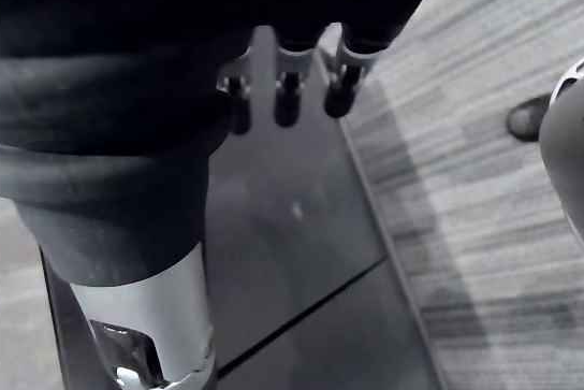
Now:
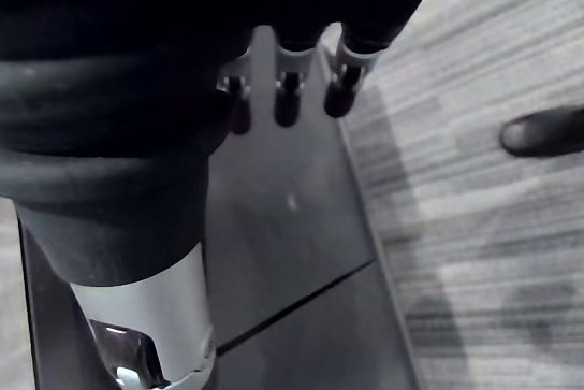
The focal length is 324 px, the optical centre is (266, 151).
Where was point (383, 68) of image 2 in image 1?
[384, 63]
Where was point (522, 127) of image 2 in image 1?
[528, 111]
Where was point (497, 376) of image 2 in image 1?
[522, 363]
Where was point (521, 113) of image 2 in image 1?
[527, 97]
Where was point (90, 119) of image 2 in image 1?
on the gripper
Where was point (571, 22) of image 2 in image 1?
[571, 1]
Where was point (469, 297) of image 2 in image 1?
[488, 285]
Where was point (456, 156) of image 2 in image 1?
[464, 145]
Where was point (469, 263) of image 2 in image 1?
[485, 252]
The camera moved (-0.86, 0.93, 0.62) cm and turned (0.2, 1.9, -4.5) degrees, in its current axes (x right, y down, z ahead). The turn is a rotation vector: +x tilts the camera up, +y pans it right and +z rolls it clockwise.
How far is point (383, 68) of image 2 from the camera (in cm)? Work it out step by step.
Match in image 1: (384, 63)
Lens distortion: small
Corrected for the turn = (384, 63) rotated by (-0.2, -1.9, 4.5) degrees = (378, 74)
Disparity in y = 74 - 68 = 6 px, too small to triangulate
Depth ≈ 62.9 cm
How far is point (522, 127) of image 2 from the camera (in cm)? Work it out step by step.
Match in image 1: (528, 111)
Lens distortion: small
Corrected for the turn = (528, 111) rotated by (-0.2, -1.9, 4.5) degrees = (513, 133)
Disparity in x = 513 - 522 = -9 px, too small to triangulate
Depth ≈ 48.7 cm
